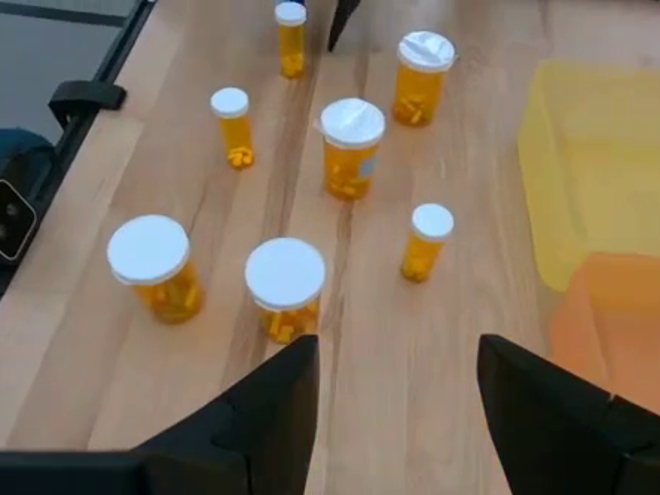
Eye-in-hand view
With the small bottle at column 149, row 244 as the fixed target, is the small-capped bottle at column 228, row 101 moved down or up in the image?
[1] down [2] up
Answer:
1
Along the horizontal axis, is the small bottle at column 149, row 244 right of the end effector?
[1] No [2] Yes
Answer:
1
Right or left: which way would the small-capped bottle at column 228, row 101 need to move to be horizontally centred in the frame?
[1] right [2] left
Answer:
1
